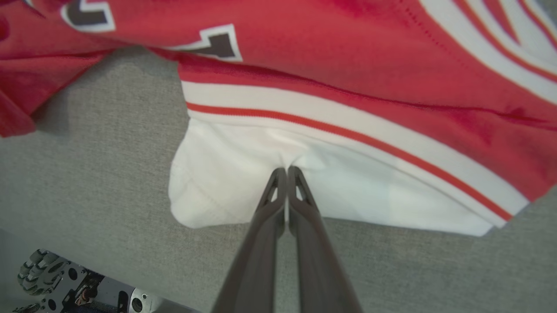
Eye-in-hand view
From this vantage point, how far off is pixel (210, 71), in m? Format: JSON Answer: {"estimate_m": 0.099}
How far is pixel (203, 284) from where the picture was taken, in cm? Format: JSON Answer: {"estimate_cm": 13.3}
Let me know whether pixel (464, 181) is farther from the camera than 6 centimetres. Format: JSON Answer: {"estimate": true}
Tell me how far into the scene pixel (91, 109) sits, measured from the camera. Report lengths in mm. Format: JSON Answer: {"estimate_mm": 129}
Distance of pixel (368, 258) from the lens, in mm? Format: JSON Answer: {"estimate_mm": 109}
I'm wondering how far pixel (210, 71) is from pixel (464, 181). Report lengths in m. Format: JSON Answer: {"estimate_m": 0.118}
